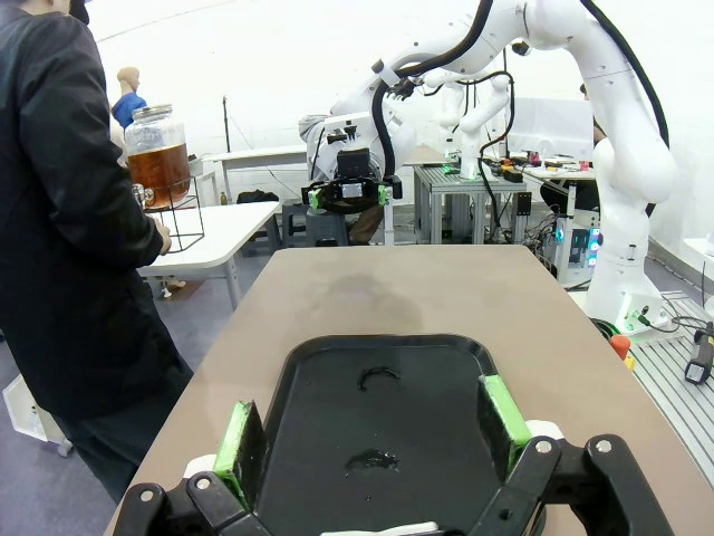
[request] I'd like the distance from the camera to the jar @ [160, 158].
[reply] It's about 85.5 cm away.
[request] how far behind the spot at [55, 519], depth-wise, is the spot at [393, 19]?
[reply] by 233.9 cm
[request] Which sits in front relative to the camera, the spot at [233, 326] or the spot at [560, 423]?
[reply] Pretty sure it's the spot at [560, 423].
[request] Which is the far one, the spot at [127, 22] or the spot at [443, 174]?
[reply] The spot at [127, 22].
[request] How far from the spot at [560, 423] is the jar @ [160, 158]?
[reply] Close to 97.0 cm.
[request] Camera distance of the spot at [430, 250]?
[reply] Somewhere near 89.3 cm.
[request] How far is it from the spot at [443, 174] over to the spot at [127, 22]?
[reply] Estimated: 381.8 cm.
